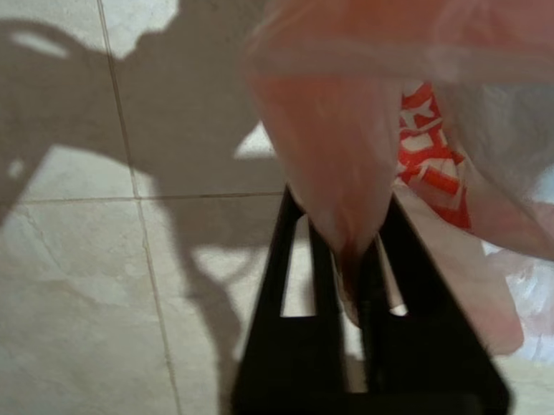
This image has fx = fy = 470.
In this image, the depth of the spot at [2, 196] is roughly 365 millimeters.
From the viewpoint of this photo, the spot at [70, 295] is 414 millimeters away.
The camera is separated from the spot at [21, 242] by 386 millimeters.
